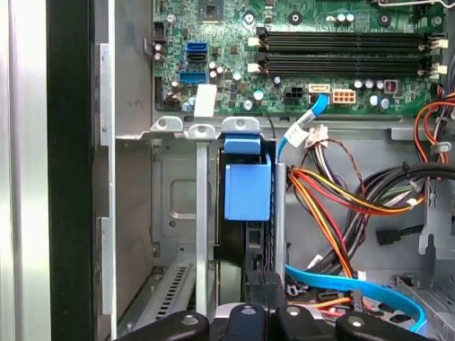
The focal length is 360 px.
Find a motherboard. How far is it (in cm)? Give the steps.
Location: (267, 15)
Edge pixels: (153, 22), (442, 22)
Size in the image = 442 - 153 = 289 px
Real size ~ 24.0 cm
Distance = focal length * real size / size in the image = 360 * 24.0 / 289 = 29.9 cm
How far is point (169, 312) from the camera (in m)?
0.22
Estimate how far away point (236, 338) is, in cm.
9.7
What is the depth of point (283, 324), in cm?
10.9
